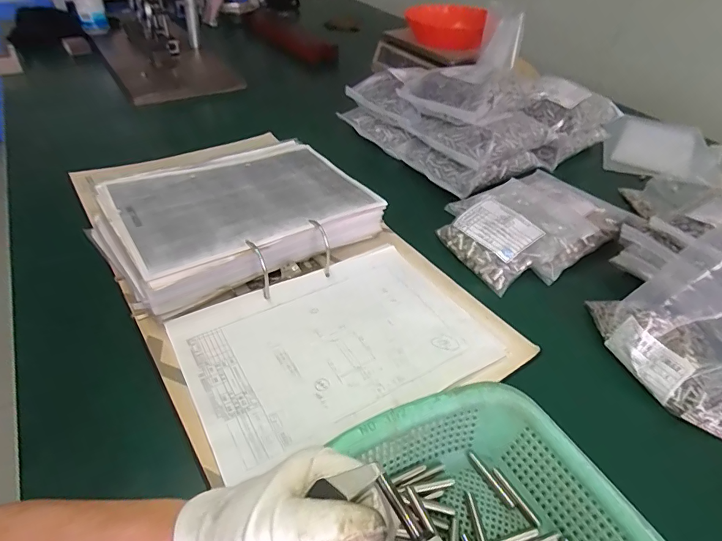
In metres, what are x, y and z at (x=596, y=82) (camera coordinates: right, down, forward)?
(0.830, -0.661, 1.531)

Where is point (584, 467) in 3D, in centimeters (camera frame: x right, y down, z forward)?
(15.5, 13.6, 30.1)

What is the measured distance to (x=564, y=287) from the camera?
54.4cm

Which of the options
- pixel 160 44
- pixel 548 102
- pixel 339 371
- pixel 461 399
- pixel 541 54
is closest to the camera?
pixel 461 399

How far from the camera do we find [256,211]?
52.7 centimetres

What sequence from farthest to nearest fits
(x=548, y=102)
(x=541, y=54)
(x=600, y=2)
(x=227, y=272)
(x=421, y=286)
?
(x=541, y=54) > (x=600, y=2) > (x=548, y=102) > (x=421, y=286) > (x=227, y=272)

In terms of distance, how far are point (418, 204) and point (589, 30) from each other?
112.3 cm

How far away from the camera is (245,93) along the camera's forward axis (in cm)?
95.2

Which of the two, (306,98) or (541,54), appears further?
(541,54)

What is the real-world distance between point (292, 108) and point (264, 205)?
0.559m

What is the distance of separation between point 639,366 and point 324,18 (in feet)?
4.482

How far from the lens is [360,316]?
1.603 feet

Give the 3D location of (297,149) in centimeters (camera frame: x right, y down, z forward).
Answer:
(-9.8, -18.5, 66.4)

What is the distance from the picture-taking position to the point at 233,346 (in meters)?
0.447

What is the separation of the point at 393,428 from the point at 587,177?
70.1 cm

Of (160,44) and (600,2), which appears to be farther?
(600,2)

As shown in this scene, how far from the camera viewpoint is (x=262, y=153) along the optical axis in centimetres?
64.9

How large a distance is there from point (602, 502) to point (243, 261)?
0.390 meters

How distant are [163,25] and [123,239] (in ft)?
2.789

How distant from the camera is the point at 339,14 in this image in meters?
1.391

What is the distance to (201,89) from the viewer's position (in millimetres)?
913

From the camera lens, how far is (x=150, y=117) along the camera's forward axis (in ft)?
2.817
